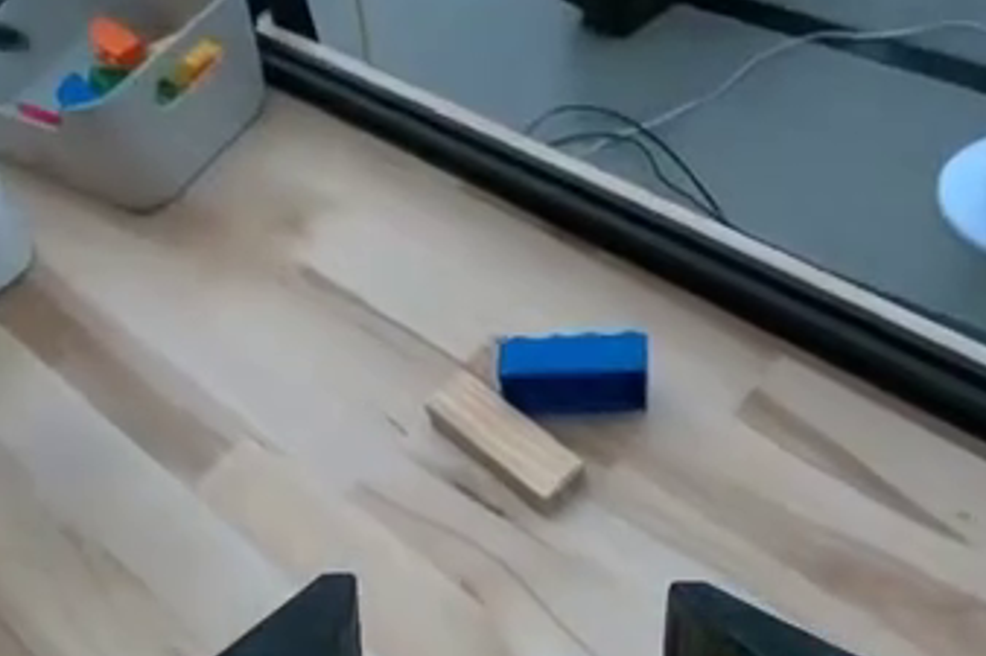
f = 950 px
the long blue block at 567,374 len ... 6.3 cm
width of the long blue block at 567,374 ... 3.4 cm
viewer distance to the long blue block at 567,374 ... 40.4 cm
